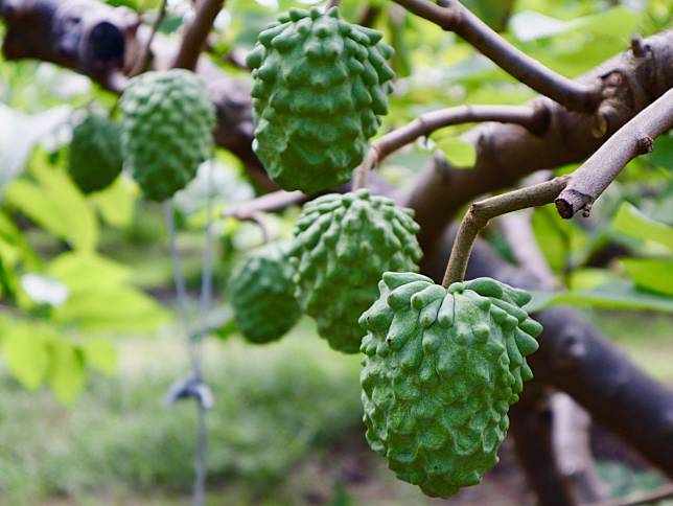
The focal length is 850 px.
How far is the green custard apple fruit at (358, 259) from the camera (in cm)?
66.1
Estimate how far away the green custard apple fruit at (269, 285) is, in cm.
96.1
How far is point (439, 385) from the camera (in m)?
0.49
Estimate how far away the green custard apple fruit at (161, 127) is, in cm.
82.6
